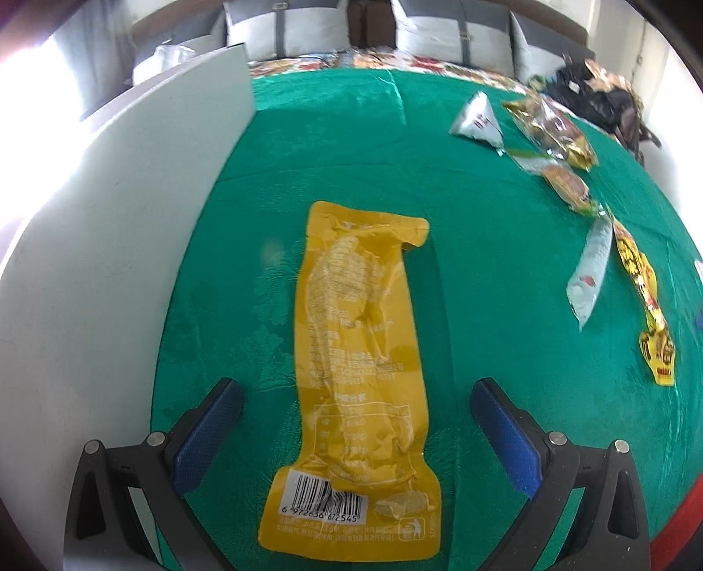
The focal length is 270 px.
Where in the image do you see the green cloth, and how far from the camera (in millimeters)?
(483, 272), 140 millimeters

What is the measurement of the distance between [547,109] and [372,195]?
257 mm

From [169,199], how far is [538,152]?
0.349 meters

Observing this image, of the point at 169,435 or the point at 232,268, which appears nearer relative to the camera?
the point at 169,435

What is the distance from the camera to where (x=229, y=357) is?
11.8 centimetres

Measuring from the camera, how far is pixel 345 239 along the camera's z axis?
0.121 m

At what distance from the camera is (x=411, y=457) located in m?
0.087

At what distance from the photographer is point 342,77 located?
32.6 centimetres

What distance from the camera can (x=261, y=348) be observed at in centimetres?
12.0

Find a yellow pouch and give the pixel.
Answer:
(358, 378)

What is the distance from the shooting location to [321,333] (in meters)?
0.105

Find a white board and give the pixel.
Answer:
(110,264)

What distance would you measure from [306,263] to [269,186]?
9.2 centimetres

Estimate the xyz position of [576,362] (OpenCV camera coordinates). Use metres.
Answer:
(0.125, 0.034, 0.112)

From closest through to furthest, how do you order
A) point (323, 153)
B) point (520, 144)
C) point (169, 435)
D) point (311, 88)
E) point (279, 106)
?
point (169, 435), point (323, 153), point (520, 144), point (279, 106), point (311, 88)

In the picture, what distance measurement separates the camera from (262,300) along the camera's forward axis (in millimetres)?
132

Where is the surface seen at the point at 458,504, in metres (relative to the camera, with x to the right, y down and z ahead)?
(0.044, 0.086, 0.085)

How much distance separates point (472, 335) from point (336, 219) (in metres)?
0.089

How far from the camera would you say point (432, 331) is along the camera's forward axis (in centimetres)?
12.4

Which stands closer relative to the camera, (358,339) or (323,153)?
(358,339)
